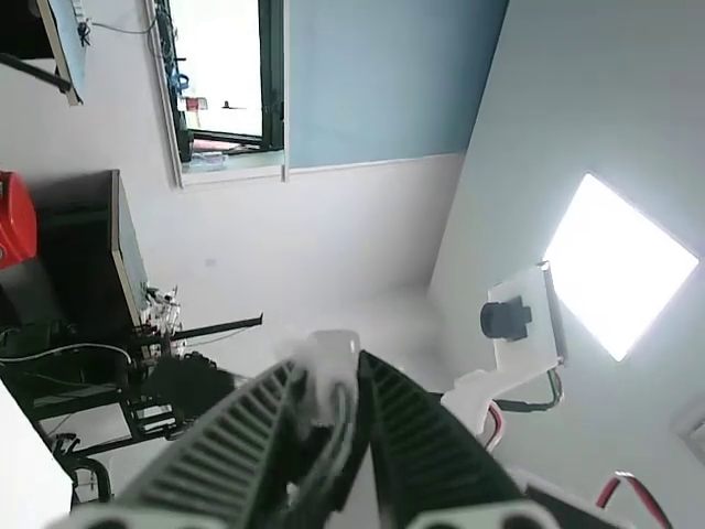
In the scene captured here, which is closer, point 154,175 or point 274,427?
point 274,427

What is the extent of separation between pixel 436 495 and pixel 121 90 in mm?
1723

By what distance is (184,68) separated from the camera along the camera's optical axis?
5.265ft

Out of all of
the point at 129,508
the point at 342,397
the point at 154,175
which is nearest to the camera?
the point at 129,508

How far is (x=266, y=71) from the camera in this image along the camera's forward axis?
1.690 m

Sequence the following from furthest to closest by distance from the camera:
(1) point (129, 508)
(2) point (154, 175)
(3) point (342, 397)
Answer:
(2) point (154, 175), (3) point (342, 397), (1) point (129, 508)

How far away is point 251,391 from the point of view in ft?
0.344

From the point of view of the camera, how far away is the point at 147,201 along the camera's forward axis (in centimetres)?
186.5

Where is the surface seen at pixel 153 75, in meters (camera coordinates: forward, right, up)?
(1.562, -0.585, 0.564)

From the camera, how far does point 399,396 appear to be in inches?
4.19

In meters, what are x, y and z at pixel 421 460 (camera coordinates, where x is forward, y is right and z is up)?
(0.092, 0.015, -0.037)

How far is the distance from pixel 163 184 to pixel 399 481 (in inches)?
74.79

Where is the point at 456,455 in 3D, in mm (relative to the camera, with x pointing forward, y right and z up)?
(93, 21, -37)

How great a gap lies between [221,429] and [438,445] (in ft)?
0.135

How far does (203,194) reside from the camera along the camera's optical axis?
1.938m

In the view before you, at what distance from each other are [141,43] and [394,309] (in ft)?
6.247

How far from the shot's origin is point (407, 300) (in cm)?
290.7

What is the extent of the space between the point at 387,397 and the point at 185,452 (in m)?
0.041

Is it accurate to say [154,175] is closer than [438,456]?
No

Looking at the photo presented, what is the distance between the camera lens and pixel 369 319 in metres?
2.849

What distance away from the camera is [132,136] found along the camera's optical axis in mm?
1676

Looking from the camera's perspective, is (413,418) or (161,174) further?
(161,174)
